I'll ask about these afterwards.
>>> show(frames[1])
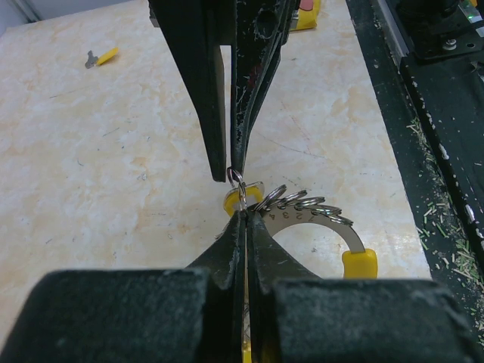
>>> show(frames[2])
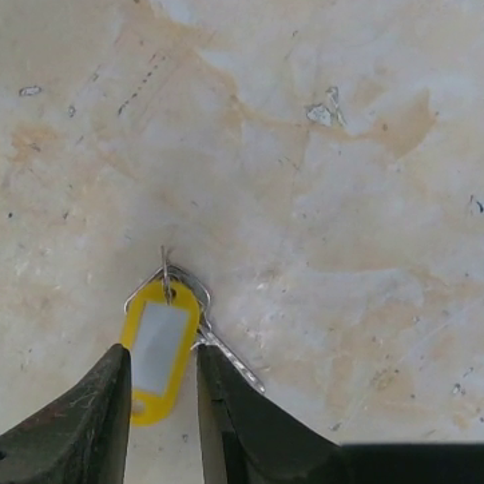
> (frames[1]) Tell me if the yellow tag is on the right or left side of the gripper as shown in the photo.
Right.
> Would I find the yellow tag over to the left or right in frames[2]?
Left.
